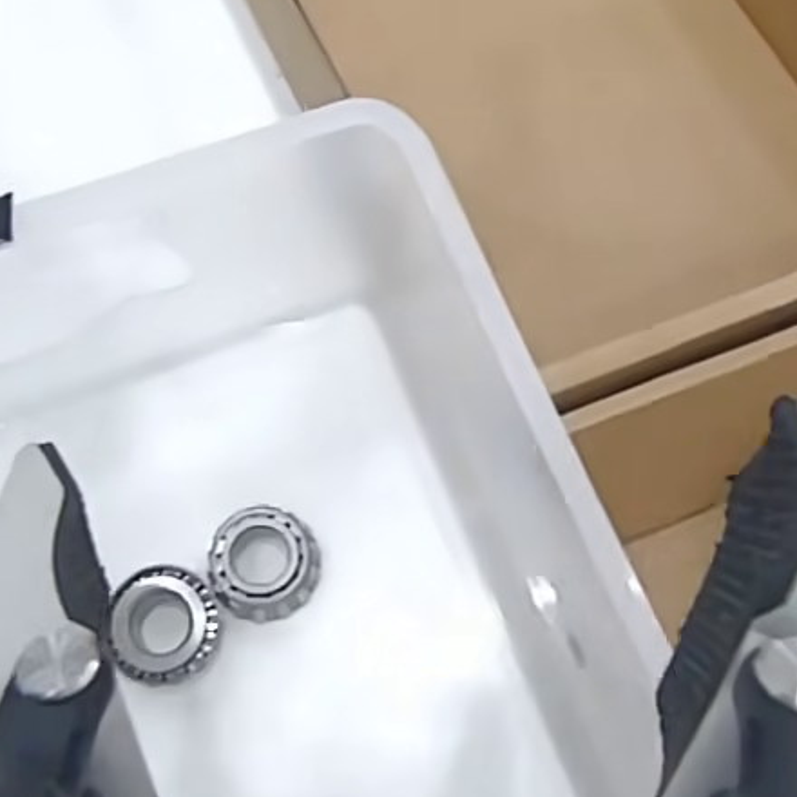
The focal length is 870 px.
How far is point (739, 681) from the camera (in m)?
0.08
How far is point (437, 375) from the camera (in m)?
0.29
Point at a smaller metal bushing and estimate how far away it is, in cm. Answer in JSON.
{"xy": [263, 551], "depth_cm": 28.9}
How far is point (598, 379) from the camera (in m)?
0.24
